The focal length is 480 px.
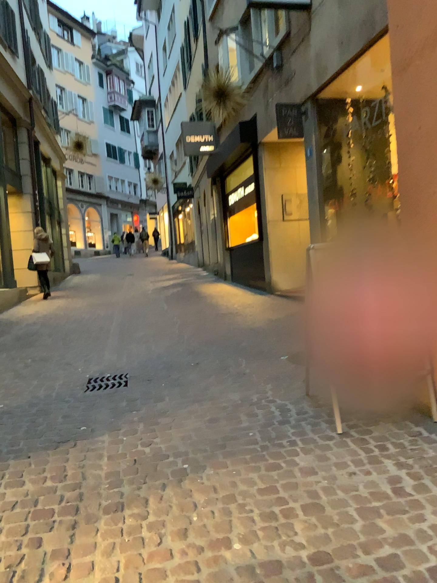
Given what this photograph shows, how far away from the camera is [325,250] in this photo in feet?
10.0

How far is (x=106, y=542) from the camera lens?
2018 millimetres

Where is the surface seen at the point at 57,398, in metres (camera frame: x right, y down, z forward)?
(-1.27, 0.90, 3.82)

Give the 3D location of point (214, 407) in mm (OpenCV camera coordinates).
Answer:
(-25, 872, 3441)

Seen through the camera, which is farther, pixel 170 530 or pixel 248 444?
pixel 248 444

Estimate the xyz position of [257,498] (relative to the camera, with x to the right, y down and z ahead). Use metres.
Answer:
(0.18, 0.99, 2.25)

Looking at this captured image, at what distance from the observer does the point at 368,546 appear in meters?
1.87

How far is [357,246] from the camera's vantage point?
305 centimetres

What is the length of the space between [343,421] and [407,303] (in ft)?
2.79

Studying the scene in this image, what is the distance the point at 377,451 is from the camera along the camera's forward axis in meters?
2.61

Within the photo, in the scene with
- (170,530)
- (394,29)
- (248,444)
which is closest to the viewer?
(170,530)

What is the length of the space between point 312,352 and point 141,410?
1.85 meters

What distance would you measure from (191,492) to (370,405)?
1457mm

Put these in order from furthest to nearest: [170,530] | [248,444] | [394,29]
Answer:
[394,29]
[248,444]
[170,530]

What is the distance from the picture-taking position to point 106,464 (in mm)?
2689

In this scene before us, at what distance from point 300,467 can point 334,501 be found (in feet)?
1.12

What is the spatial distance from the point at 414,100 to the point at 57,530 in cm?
304

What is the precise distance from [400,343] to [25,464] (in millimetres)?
2357

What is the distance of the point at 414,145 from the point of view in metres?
2.98

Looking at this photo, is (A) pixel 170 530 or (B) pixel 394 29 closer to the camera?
(A) pixel 170 530

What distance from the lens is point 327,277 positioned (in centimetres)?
307

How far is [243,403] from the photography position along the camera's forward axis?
11.5 feet
